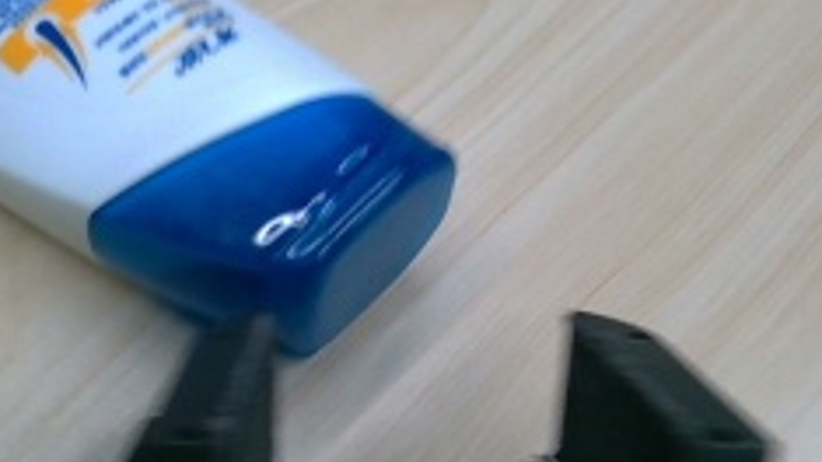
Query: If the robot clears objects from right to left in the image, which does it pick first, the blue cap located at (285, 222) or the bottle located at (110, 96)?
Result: the blue cap
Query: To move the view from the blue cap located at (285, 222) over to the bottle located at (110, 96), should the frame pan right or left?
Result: left
